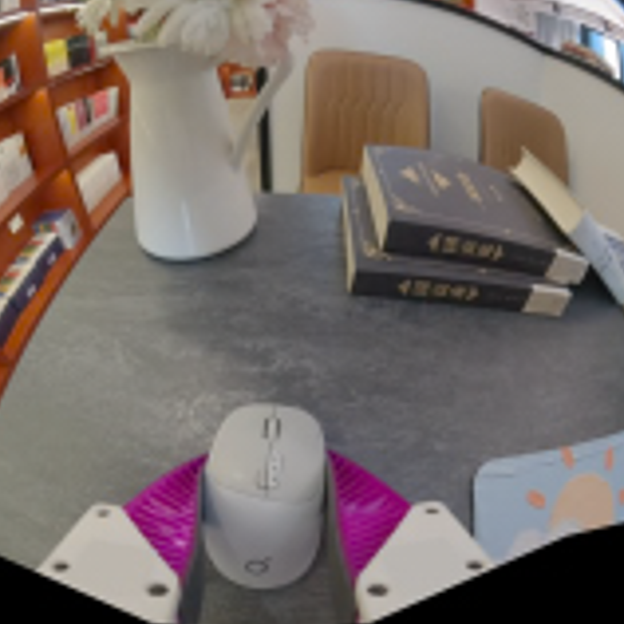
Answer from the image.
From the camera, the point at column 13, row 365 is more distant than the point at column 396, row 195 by 64 centimetres.
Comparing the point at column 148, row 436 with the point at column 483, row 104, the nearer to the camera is the point at column 148, row 436.
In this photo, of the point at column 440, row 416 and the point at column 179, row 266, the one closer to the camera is the point at column 440, row 416.
